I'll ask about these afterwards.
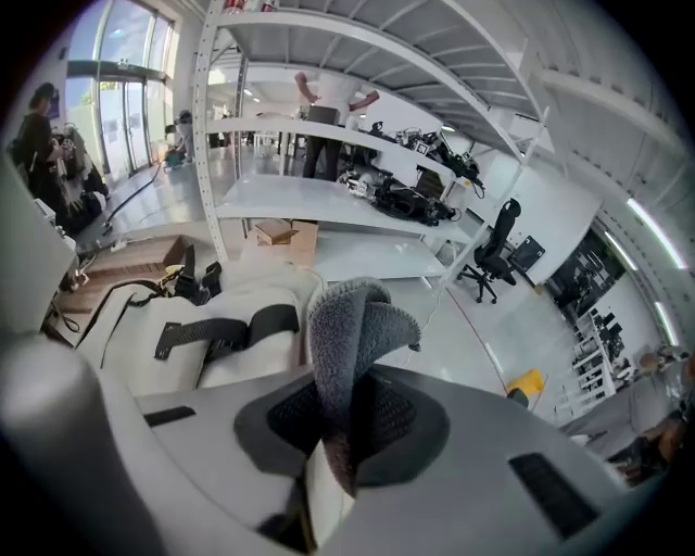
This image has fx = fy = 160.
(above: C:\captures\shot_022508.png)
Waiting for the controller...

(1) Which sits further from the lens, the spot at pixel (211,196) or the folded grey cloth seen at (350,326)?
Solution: The spot at pixel (211,196), by depth.
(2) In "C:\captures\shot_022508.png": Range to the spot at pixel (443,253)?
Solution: It's about 196.1 centimetres away.
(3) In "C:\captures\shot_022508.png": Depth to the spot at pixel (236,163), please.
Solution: It's about 84.7 centimetres away.
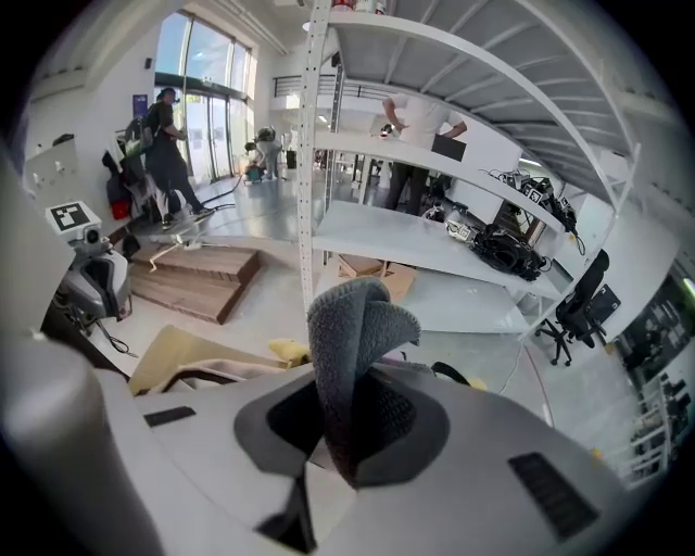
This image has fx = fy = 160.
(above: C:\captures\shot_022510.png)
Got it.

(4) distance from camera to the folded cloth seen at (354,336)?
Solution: I'd estimate 7.4 centimetres.
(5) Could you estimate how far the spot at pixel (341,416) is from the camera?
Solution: Somewhere near 7.7 centimetres.
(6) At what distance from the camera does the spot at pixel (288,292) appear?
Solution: Depth: 127.4 centimetres.
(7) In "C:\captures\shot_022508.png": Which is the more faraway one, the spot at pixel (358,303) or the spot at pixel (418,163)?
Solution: The more distant is the spot at pixel (418,163).
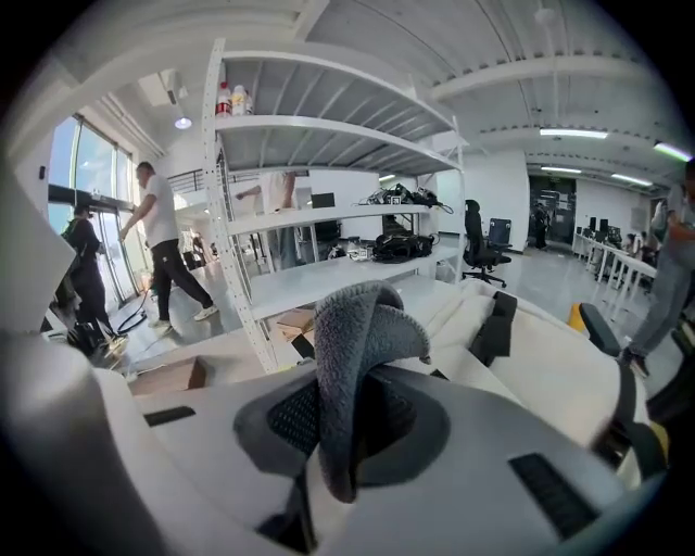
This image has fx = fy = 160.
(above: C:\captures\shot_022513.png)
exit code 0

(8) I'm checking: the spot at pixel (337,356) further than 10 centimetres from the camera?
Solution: no
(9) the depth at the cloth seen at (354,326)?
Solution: Estimated at 7.8 centimetres.
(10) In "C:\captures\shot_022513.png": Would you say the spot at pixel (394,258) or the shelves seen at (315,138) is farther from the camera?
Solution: I'd go with the spot at pixel (394,258).
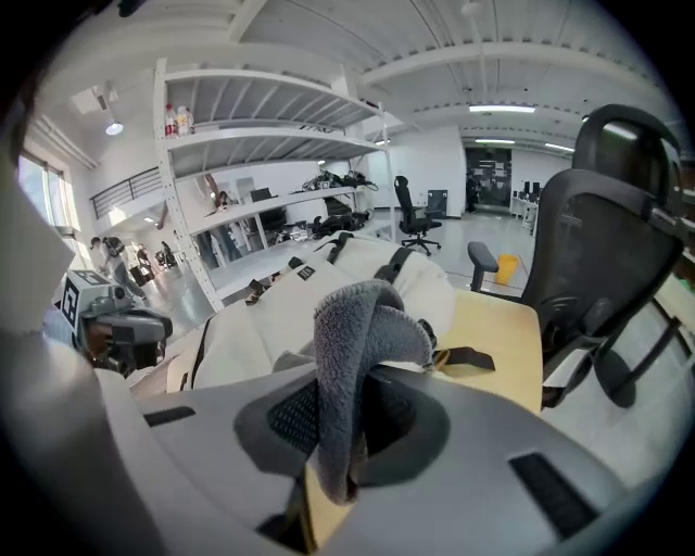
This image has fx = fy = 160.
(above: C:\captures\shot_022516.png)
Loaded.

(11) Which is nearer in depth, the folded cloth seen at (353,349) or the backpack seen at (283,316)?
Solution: The folded cloth is closer to the camera.
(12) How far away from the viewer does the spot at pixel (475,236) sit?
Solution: That's 283.8 centimetres.
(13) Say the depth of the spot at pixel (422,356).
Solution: The spot at pixel (422,356) sits about 9.4 centimetres away.
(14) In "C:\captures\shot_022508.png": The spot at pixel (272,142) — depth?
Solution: I'd say 334.9 centimetres.
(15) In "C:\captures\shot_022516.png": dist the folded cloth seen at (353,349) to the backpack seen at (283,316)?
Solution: Approximately 20.8 centimetres.
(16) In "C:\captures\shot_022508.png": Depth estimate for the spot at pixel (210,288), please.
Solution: Somewhere near 18.3 centimetres.
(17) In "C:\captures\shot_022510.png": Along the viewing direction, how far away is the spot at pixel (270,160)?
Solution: Somewhere near 300.4 centimetres.
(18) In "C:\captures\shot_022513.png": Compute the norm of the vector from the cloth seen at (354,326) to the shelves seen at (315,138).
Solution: Estimated: 102.4 centimetres.
